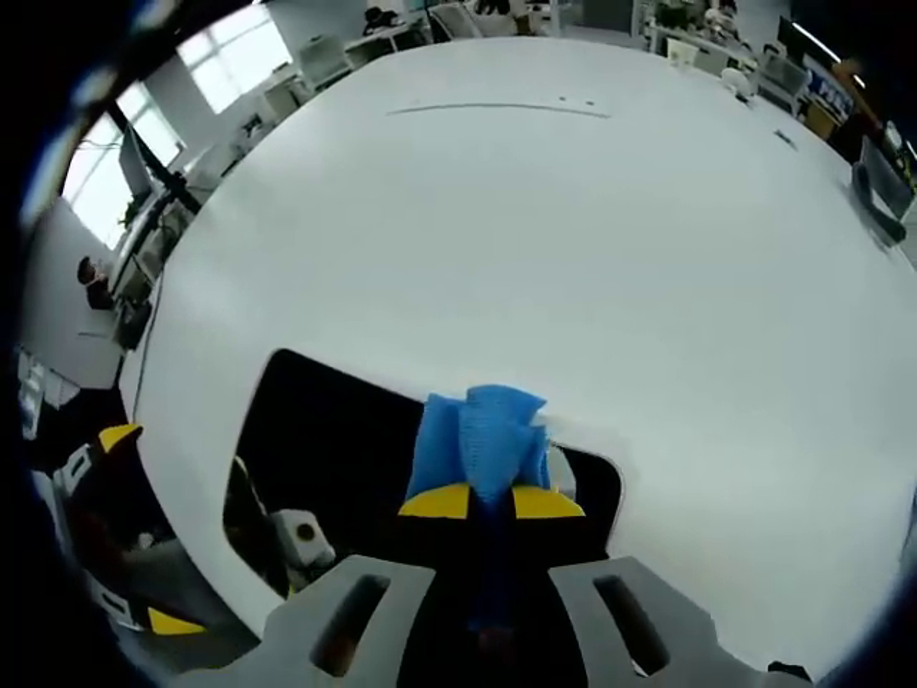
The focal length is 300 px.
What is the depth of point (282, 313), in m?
0.203
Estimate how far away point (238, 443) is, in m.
0.163
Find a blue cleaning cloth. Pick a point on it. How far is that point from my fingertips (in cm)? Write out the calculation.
Where the fingertips would meet: at (499, 475), depth ~ 12.8 cm
Blue cleaning cloth: at (479, 440), depth ~ 11.1 cm
Forward = object depth - fingertip depth = 11.1 - 12.8 = -1.7 cm
Right of the fingertips ~ -1.0 cm
Down from the fingertips ~ -2.2 cm
Distance = sqrt(forward**2 + right**2 + down**2) = sqrt((-1.7)**2 + (-1.0)**2 + (-2.2)**2) = 3.0 cm
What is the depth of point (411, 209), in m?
0.216
